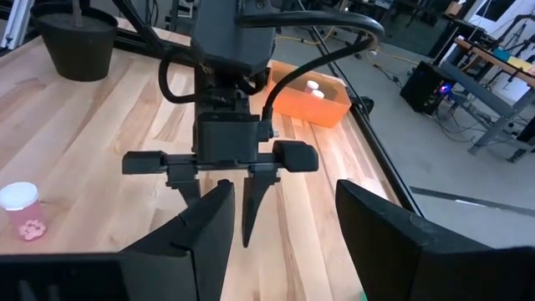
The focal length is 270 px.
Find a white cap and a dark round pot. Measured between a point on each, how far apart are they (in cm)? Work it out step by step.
White cap: pixel (19, 195), depth ≈ 23.6 cm
Dark round pot: pixel (78, 46), depth ≈ 43.1 cm
Offset across the image ≈ 22.1 cm
Depth offset = 43.1 - 23.6 = 19.5 cm
Total distance = √(offset across the image² + depth offset²) = √(22.1² + 19.5²) = 29.5 cm
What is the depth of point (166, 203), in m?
0.344
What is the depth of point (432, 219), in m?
1.808
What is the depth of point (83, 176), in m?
0.338
